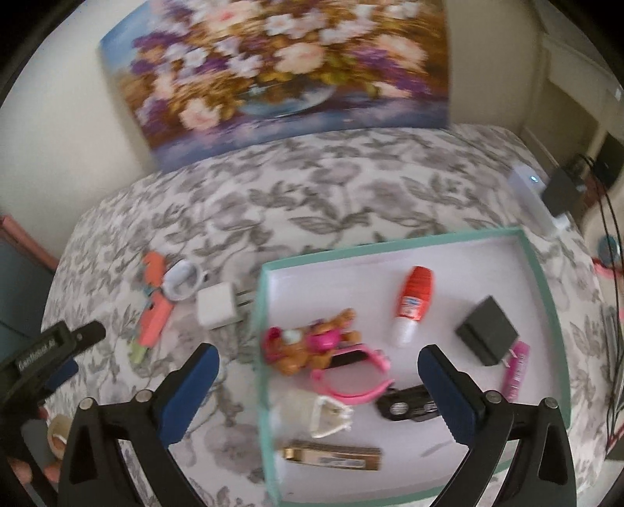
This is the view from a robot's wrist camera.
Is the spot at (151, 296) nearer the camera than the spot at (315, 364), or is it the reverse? The spot at (315, 364).
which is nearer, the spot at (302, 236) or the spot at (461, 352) The spot at (461, 352).
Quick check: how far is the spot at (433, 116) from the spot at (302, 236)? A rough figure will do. 321 millimeters.
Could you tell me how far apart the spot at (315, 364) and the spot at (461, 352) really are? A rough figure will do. 133 millimeters.
